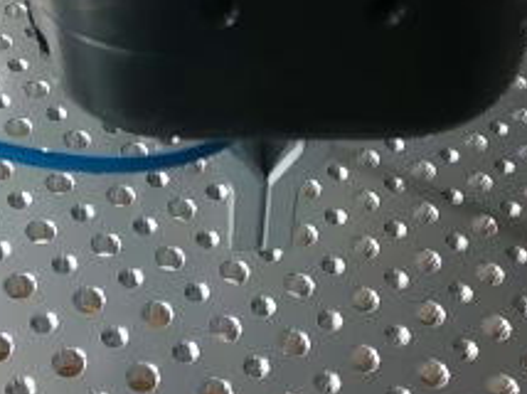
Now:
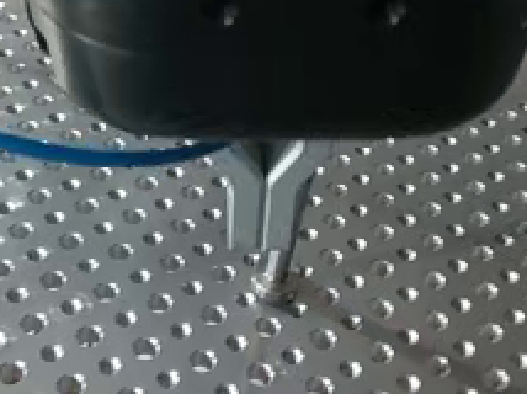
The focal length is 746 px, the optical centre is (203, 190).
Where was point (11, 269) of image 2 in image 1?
out of view
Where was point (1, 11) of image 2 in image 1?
out of view
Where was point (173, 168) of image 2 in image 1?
out of view
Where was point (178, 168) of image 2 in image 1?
out of view
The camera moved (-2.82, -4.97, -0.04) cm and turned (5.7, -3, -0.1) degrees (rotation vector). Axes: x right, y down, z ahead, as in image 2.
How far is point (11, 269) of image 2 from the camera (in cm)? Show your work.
Match in image 1: out of view, so can't triangulate
Estimated depth ~ 27.3 cm
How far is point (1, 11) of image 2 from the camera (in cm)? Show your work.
Match in image 1: out of view, so can't triangulate
Estimated depth ~ 39.8 cm
